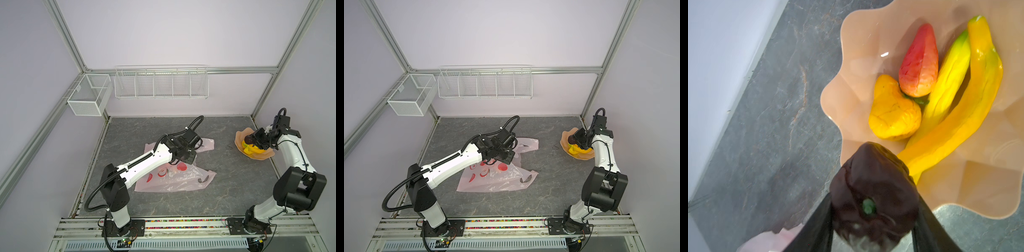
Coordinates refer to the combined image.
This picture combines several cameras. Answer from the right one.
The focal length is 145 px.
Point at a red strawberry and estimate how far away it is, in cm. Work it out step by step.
Pixel: (920, 61)
Opposite edges: (906, 54), (938, 68)
Size in pixels = √((938 − 906)² + (68 − 54)²) = 35 px
True size ≈ 3.8 cm
Depth = focal length × true size ÷ size in pixels = 145 × 3.8 ÷ 35 = 15.7 cm
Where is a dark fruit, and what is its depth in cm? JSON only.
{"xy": [870, 179], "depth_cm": 7.9}
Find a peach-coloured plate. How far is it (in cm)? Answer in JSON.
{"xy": [997, 195], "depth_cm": 15.0}
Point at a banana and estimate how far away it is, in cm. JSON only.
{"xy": [980, 88], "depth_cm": 15.0}
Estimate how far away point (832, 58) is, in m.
0.262
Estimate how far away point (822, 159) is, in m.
0.305
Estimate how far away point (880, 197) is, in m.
0.075
